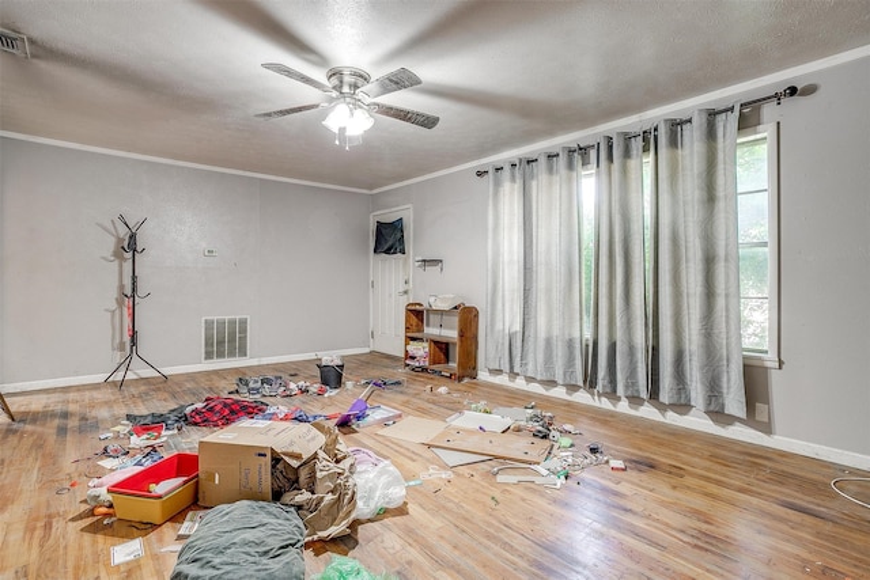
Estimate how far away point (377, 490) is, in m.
2.145
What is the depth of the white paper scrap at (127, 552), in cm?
176.4
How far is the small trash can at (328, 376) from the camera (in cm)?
446.9
